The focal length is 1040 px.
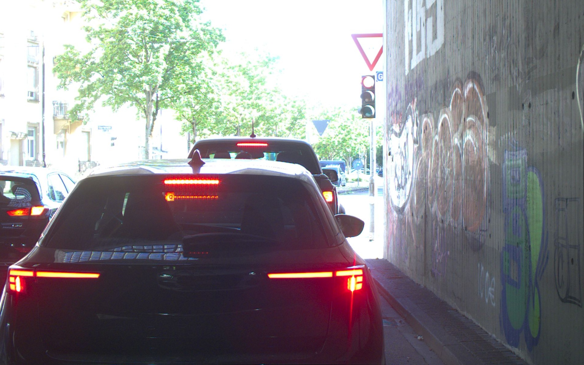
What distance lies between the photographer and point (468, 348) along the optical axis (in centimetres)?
825

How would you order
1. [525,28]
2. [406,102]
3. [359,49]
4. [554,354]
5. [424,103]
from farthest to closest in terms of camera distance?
[359,49] > [406,102] > [424,103] > [525,28] > [554,354]

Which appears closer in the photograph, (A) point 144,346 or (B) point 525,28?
(A) point 144,346

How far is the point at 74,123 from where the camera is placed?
61963mm

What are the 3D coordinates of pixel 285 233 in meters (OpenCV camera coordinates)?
(-0.02, 0.24, 4.59)

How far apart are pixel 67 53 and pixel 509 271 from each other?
56.4 meters

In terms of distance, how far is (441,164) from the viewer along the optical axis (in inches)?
449

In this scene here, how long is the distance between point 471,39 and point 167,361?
244 inches

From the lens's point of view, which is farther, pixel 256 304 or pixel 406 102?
pixel 406 102

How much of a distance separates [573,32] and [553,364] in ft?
7.10

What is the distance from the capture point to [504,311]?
8.36m

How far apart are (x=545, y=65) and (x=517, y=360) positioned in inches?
85.7

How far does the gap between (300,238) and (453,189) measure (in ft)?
21.0

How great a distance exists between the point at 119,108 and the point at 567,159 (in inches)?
2602

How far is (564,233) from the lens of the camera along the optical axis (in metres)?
6.63

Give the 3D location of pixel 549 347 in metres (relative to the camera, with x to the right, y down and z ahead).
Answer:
(1.73, 1.12, 6.95)

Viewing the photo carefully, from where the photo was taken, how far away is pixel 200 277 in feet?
14.1

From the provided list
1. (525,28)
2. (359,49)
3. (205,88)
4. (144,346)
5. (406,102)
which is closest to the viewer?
(144,346)

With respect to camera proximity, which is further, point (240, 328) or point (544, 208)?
point (544, 208)

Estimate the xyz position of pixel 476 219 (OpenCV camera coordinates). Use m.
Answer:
(1.70, 0.37, 9.48)

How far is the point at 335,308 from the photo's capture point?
439 centimetres

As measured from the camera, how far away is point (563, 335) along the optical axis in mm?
6641

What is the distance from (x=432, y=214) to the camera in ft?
39.4
